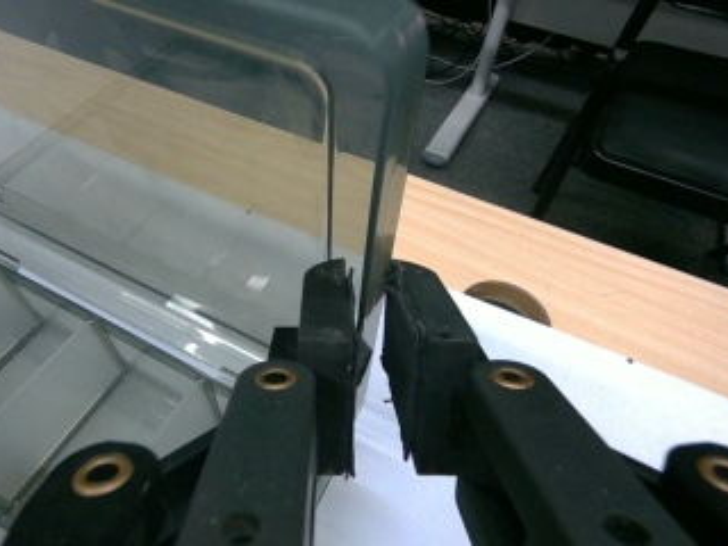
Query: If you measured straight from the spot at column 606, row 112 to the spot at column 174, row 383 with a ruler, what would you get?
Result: The actual distance between the spot at column 606, row 112 and the spot at column 174, row 383 is close to 811 mm.
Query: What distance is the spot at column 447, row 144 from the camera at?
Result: In this image, the depth of the spot at column 447, row 144 is roughly 1365 mm.
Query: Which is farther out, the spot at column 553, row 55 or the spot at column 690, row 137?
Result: Between the spot at column 553, row 55 and the spot at column 690, row 137, the greater distance from the camera belongs to the spot at column 553, row 55.
